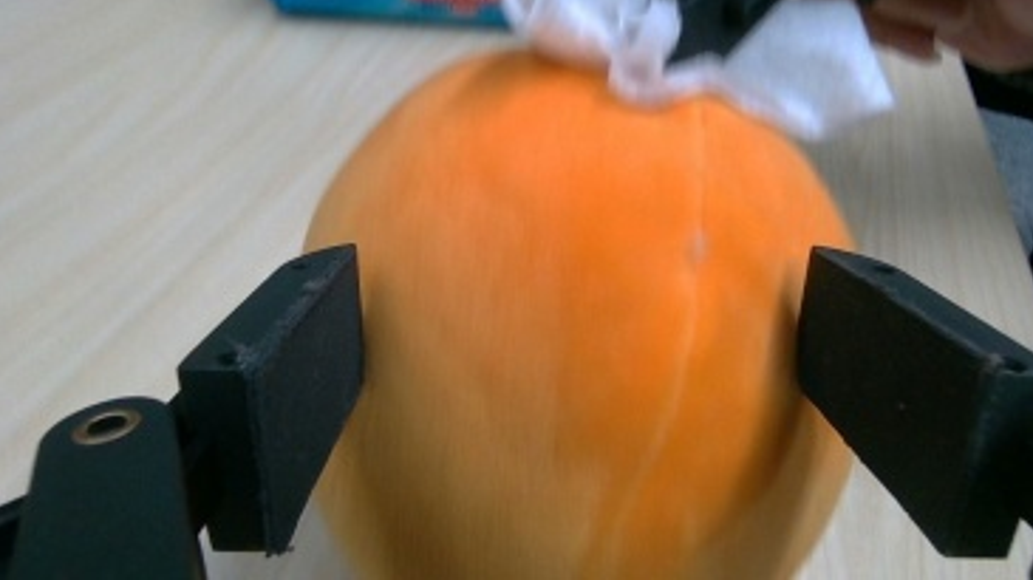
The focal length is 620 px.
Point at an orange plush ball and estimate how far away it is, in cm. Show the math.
Location: (587, 437)
Edges: (366, 315), (796, 315)
Size in the image = 796 - 366 = 430 px
True size: about 6.7 cm
Depth = focal length * true size / size in the image = 620 * 6.7 / 430 = 9.7 cm
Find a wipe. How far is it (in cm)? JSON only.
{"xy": [590, 7], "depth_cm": 11.8}
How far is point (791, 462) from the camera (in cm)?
9.1
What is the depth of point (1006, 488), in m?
0.064
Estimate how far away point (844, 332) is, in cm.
8.3
